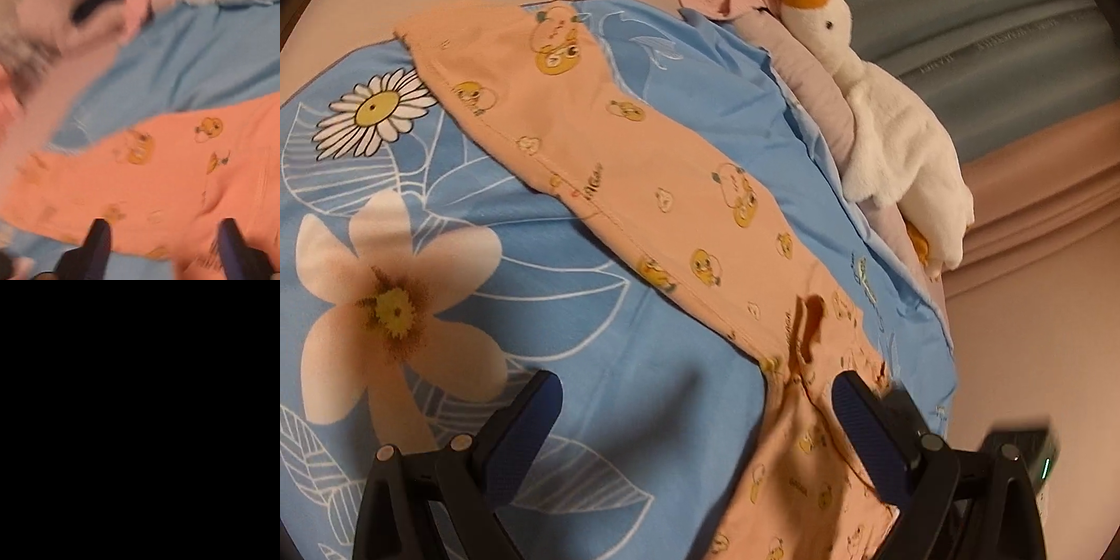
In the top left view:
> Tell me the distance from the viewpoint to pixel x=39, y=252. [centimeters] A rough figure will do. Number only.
26
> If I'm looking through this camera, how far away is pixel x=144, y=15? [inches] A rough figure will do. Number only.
21
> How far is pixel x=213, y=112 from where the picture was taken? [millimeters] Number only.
238
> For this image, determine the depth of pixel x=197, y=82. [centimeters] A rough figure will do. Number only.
29
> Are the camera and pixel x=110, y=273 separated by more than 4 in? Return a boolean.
true
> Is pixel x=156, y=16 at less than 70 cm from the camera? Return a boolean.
true
